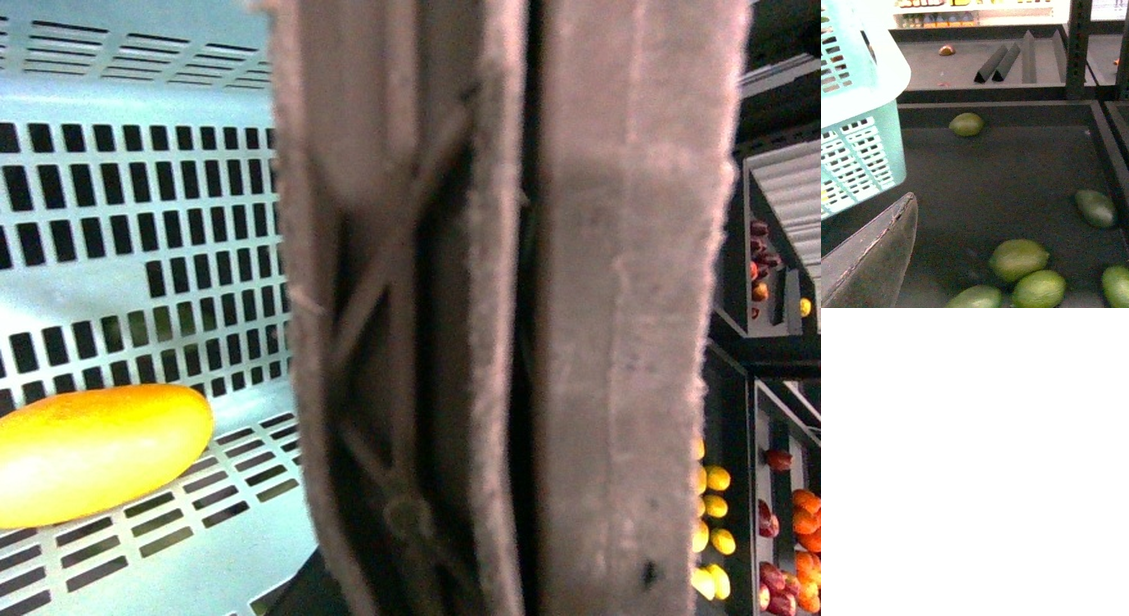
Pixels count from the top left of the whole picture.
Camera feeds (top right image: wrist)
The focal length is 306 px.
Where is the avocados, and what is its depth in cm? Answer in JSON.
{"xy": [1018, 259], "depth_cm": 49.4}
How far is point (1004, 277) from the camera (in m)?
0.49
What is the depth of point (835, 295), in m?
0.06
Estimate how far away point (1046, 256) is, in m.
0.51
